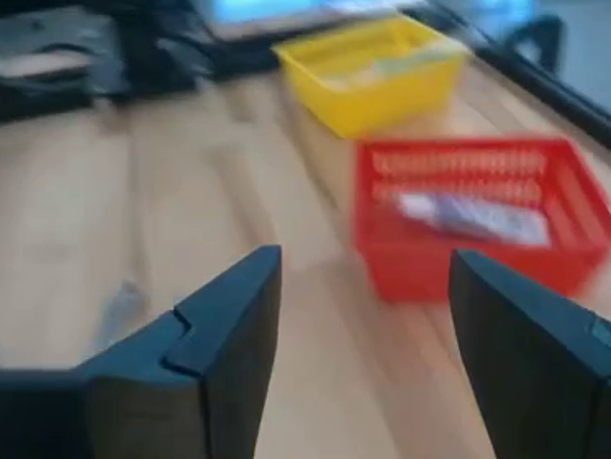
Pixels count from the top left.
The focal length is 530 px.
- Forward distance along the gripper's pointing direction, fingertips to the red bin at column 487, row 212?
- Around 0.242 metres
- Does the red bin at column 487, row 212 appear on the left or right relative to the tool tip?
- Right
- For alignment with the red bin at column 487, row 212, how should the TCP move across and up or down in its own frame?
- 0.101 metres right, 0.099 metres down
